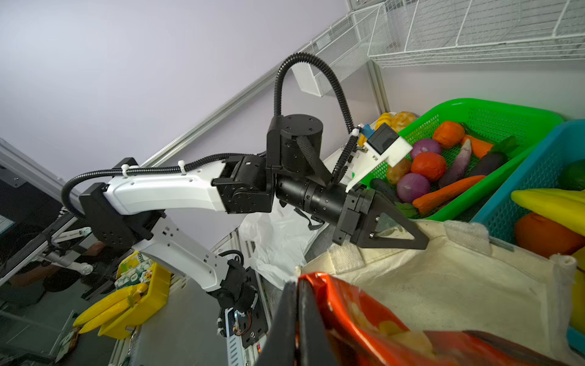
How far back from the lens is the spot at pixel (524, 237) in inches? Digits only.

13.3

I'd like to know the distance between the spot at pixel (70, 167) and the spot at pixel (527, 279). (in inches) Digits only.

37.1

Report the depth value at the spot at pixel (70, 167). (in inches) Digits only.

22.6

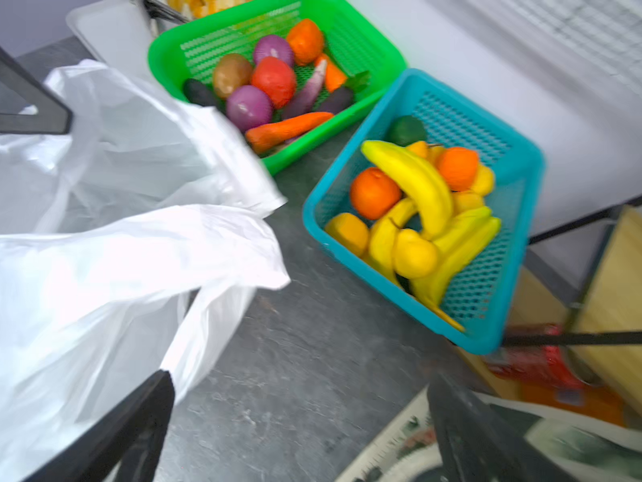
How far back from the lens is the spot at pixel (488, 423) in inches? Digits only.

2.9

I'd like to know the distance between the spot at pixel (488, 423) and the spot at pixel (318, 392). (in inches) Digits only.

12.6

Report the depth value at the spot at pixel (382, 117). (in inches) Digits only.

16.6

